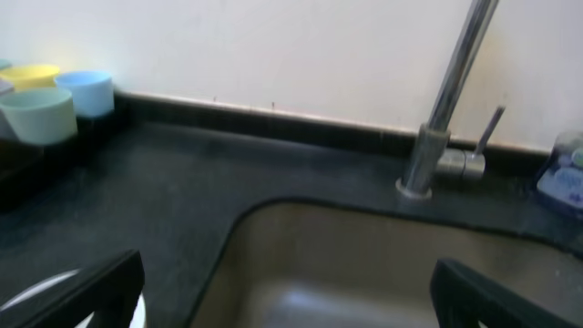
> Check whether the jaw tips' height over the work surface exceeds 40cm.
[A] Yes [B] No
B
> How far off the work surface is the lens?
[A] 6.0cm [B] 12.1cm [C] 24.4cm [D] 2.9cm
C
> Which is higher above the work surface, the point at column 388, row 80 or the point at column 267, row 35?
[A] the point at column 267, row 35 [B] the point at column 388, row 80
A
